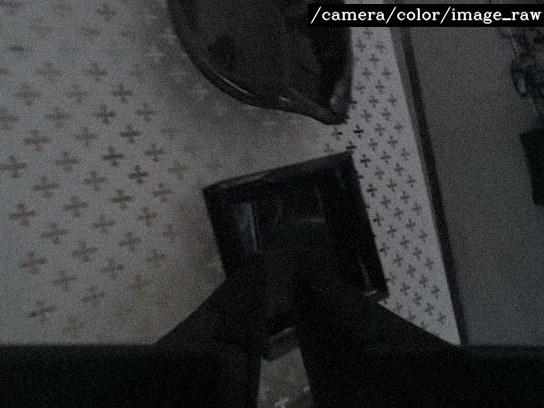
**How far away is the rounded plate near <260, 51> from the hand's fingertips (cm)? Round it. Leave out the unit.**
9

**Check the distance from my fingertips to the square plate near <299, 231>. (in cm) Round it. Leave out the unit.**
4

